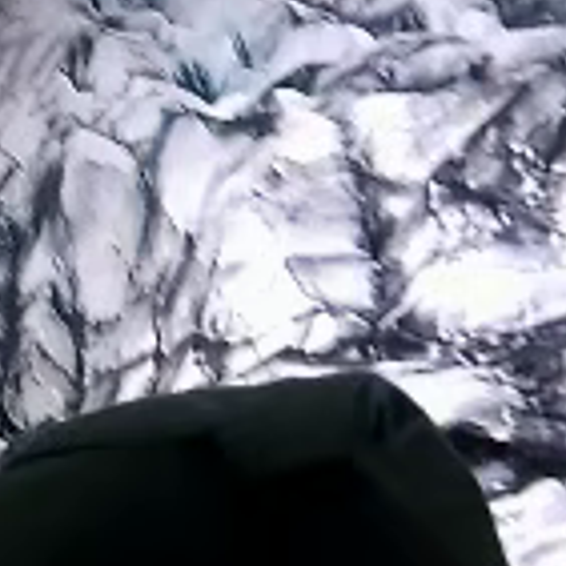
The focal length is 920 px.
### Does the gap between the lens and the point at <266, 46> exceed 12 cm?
Yep.

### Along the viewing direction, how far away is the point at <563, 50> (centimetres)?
About 23.3 cm from the camera.

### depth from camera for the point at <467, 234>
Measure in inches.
Around 9.2 in.

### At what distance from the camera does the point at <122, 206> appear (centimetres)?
Roughly 26.1 cm from the viewpoint.

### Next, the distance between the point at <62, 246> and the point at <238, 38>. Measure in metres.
I get 0.077 m.

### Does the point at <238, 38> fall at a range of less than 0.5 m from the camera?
Yep.

